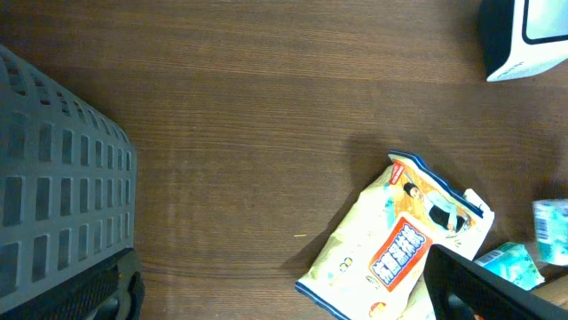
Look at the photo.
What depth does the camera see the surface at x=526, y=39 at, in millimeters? 343 mm, roughly.
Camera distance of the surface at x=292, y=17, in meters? Roughly 0.401 m.
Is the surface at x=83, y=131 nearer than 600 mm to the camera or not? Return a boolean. True
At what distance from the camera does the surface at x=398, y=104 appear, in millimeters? 398 mm.
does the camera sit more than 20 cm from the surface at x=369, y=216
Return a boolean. True
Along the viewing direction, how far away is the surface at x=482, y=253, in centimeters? 38.5 cm from the camera.
